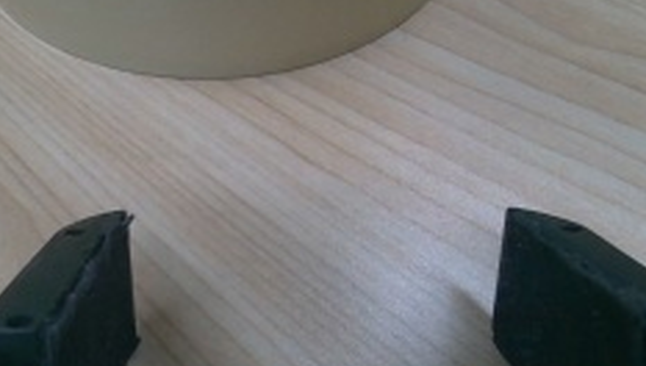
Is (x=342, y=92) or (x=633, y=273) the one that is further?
(x=342, y=92)

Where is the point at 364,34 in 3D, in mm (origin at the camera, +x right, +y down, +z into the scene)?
(9, -34, 141)

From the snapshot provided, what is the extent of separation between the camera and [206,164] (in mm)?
122

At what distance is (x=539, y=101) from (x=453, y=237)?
0.042 metres

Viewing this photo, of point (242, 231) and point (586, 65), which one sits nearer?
point (242, 231)

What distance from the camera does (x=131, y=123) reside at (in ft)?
0.415

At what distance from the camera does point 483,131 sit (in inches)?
5.22

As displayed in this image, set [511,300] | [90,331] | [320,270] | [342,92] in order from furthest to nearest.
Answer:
[342,92], [320,270], [511,300], [90,331]

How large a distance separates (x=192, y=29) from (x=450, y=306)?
7.4 cm

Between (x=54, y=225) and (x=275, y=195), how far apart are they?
4.4 cm

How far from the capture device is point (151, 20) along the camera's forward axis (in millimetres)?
120

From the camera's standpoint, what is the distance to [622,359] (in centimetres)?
6.9

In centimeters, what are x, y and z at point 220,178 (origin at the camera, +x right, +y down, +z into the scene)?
(-2.1, -0.1, 12.1)

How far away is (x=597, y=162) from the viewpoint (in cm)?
13.1

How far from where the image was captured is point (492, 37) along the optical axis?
148mm

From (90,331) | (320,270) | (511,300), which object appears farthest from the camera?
(320,270)

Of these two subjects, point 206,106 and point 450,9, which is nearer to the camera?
point 206,106

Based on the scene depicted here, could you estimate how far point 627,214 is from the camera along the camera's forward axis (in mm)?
124

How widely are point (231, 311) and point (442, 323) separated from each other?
0.123 ft

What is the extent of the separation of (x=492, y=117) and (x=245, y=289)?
6.6 cm

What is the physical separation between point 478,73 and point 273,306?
0.239ft

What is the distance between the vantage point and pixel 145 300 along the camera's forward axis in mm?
105

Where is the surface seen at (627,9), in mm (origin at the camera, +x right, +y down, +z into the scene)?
(74, -42, 157)
